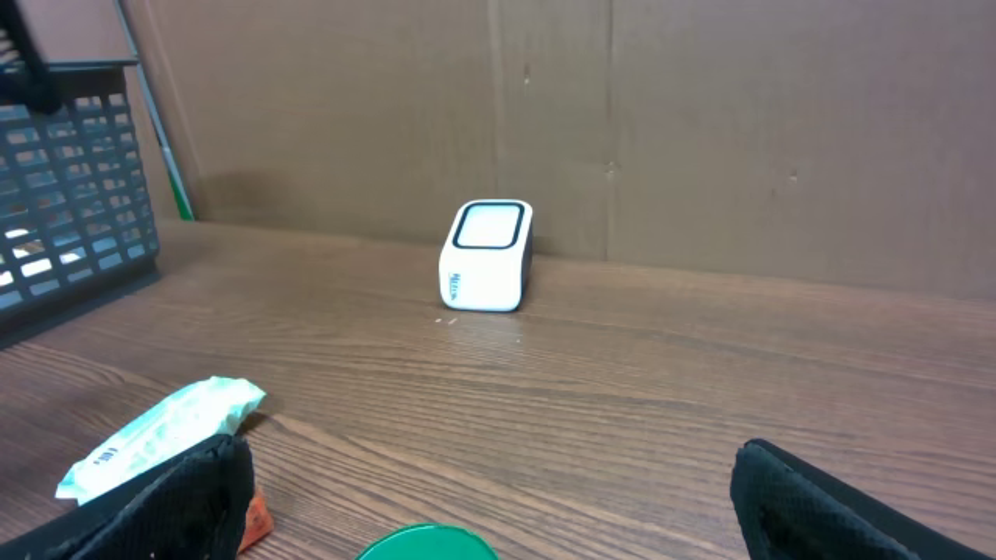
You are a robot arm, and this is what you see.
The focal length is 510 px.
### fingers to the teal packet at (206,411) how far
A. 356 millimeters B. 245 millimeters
A

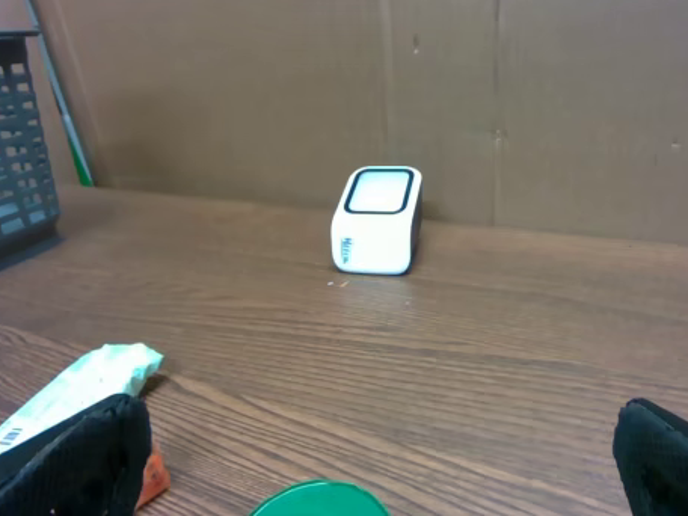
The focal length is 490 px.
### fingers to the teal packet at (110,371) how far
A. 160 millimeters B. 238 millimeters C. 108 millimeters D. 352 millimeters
D

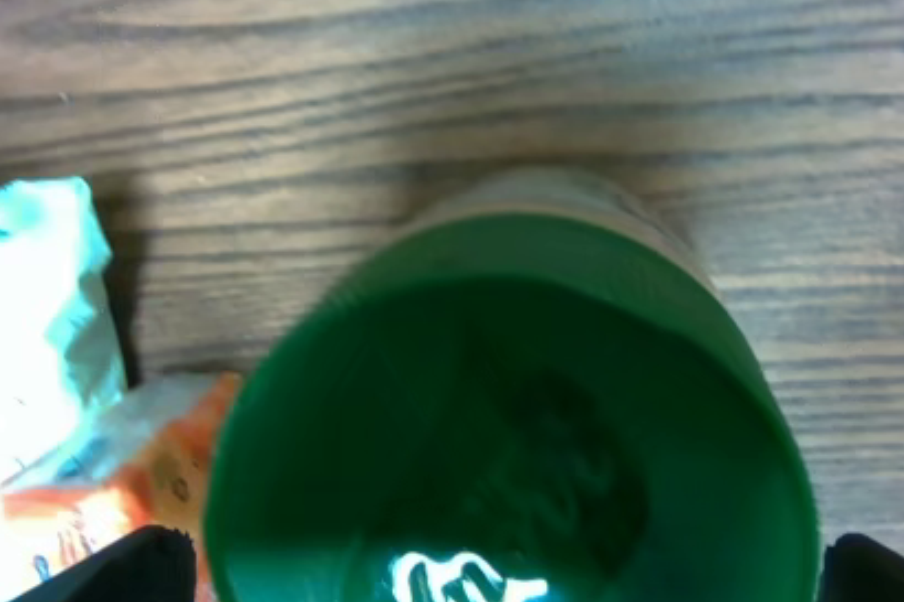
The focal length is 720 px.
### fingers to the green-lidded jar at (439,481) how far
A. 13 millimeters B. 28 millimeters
B

